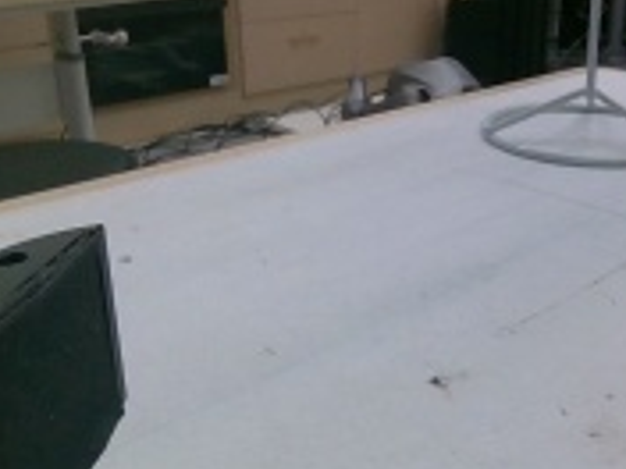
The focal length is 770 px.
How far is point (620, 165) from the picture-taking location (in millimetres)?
424

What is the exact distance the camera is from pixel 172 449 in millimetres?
218

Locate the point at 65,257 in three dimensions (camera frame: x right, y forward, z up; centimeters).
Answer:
(-2.7, 8.8, -0.2)

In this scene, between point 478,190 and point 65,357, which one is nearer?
point 65,357

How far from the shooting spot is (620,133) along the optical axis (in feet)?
1.612

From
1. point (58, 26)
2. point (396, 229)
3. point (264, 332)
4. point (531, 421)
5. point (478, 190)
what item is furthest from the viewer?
point (58, 26)

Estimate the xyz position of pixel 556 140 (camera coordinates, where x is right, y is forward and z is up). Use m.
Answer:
(0.156, 0.478, 0.060)

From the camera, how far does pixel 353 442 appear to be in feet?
0.706

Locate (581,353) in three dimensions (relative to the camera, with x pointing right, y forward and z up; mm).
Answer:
(90, 249, -40)

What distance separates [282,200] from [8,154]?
0.987 meters

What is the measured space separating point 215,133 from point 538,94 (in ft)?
7.783

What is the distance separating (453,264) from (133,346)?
0.129 metres

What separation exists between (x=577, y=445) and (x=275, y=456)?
0.083 metres

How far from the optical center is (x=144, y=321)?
287 millimetres

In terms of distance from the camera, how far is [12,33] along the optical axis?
7.535ft

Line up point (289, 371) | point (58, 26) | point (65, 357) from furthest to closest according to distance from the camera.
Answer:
point (58, 26) > point (289, 371) > point (65, 357)

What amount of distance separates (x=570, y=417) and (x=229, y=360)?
110 millimetres

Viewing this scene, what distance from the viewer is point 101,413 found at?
0.308ft

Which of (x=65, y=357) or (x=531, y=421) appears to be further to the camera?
(x=531, y=421)

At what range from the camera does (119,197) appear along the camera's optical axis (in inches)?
16.07

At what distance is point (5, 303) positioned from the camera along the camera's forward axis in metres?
0.076

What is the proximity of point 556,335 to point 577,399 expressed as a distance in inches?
1.51
